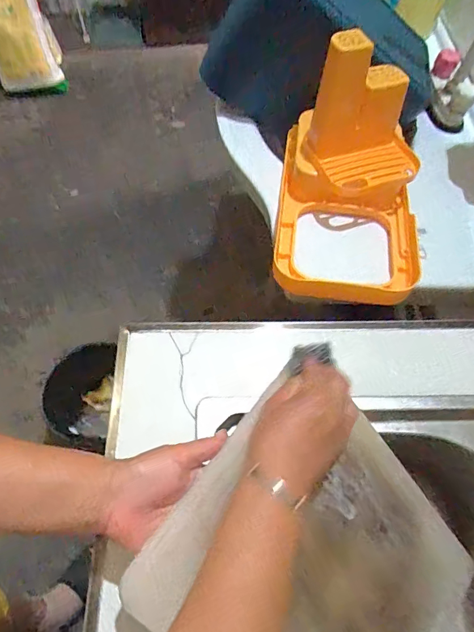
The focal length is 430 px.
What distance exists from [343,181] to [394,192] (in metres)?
0.087

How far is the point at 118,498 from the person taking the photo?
33.6 centimetres

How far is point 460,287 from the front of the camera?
1.984 feet

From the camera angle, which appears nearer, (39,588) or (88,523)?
(88,523)

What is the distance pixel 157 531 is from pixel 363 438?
9.43 inches

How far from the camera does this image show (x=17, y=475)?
315 millimetres

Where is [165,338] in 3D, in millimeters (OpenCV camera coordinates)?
(-88, 28, 528)

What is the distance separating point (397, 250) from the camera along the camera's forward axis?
610mm

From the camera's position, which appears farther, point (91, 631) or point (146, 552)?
point (91, 631)

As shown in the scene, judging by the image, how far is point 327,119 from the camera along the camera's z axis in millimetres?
590

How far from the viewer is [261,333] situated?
537 millimetres

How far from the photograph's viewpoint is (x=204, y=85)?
0.765 m

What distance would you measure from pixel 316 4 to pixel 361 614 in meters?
0.818

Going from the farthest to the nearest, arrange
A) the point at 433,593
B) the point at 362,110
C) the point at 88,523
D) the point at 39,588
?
the point at 39,588 → the point at 362,110 → the point at 433,593 → the point at 88,523

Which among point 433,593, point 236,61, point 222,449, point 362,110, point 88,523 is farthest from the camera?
point 236,61

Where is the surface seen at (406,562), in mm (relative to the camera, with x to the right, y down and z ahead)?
(193, 281, 487)

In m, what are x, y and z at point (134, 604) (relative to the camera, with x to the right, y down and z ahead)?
(-0.078, 0.219, 0.325)

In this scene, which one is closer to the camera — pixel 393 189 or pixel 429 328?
pixel 429 328

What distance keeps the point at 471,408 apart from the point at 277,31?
628 millimetres

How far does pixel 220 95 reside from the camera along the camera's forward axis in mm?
766

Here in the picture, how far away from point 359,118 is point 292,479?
19.59 inches

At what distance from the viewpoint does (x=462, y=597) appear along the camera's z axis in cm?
53.3

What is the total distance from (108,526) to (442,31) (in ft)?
3.479
